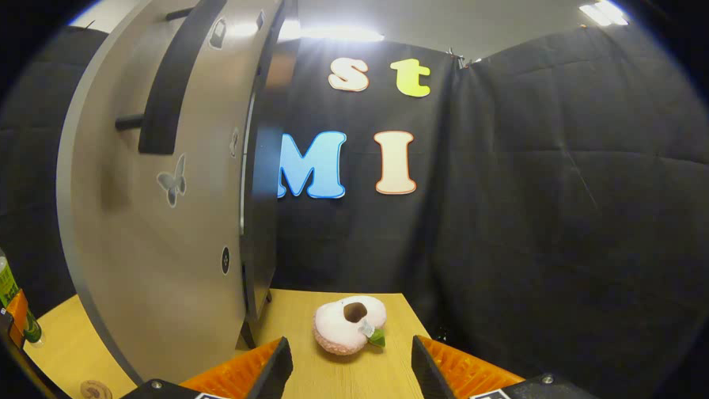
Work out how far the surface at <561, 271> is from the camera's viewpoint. 50.8 cm
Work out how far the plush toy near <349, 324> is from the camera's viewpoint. 47.0 cm
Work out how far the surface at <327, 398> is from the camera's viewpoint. 32.7 cm
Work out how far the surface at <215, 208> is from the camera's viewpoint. 28.8 cm
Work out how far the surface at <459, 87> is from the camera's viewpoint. 105.9 cm
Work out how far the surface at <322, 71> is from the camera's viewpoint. 107.4 cm
